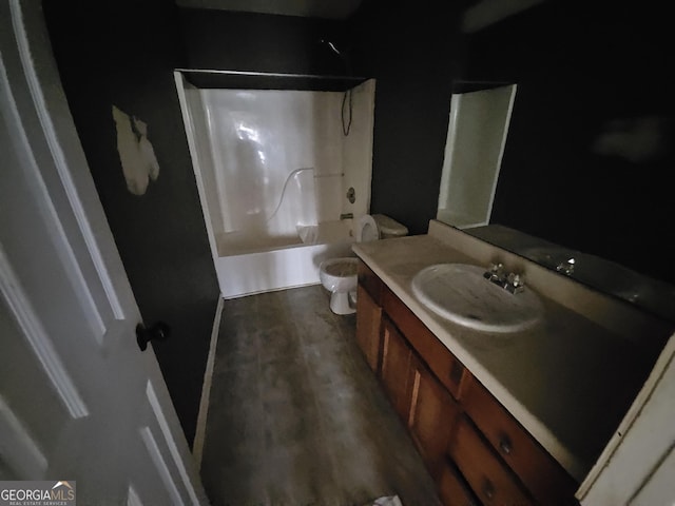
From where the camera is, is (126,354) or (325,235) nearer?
(126,354)

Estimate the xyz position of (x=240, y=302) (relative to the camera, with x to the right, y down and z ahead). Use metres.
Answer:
(-0.88, 0.45, 2.47)

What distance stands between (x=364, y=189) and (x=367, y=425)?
6.28ft

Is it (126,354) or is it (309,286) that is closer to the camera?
(126,354)

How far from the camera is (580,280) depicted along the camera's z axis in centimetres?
94

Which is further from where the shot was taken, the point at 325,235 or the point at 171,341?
the point at 325,235

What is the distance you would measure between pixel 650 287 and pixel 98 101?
5.54 feet

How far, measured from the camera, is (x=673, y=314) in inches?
28.6

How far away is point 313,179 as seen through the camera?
3254 millimetres

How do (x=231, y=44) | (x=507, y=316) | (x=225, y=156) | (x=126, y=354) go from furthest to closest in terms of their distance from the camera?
(x=225, y=156), (x=231, y=44), (x=507, y=316), (x=126, y=354)

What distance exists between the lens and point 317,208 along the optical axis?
11.1 ft

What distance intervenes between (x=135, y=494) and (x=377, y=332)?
1100 mm

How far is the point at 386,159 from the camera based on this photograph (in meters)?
2.19

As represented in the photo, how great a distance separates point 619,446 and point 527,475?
0.41 metres

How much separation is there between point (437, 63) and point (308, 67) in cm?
149

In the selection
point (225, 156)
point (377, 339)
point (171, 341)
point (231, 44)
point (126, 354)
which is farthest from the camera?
point (225, 156)

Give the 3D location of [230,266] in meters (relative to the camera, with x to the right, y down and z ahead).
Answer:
(-0.97, 0.12, 2.44)

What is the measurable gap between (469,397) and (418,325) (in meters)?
0.30

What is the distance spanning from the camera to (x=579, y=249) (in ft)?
3.10

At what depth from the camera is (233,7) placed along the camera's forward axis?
7.12 ft

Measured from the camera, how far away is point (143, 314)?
3.03ft

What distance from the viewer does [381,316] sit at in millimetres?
1385

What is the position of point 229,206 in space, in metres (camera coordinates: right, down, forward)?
(-1.25, -0.54, 3.11)
